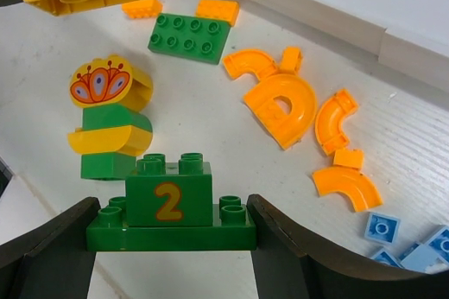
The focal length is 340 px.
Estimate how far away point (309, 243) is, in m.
0.090
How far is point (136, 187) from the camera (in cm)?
12.2
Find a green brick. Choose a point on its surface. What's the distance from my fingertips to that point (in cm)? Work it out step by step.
Where the fingertips would meet: at (173, 203), depth ≈ 14.9 cm
Green brick: at (180, 35), depth ≈ 27.1 cm
Forward = object depth − fingertip depth = 27.1 − 14.9 = 12.2 cm
Right of the fingertips ≈ 0.1 cm
Down from the fingertips ≈ -11.7 cm
Straight-line distance = √(forward² + right² + down²) = √(12.2² + 0.1² + (-11.7)²) = 16.9 cm
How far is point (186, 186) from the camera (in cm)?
12.1
